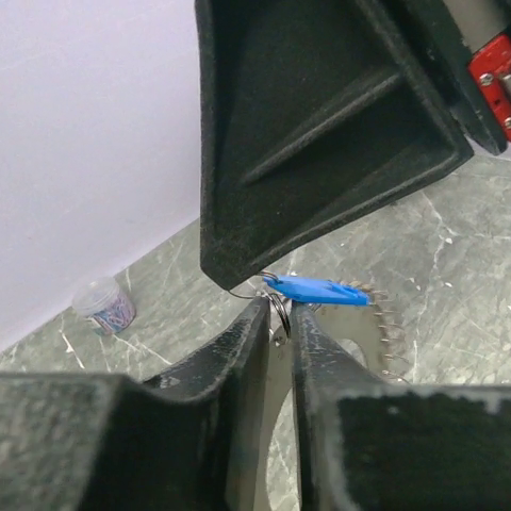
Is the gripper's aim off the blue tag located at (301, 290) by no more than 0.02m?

Yes.

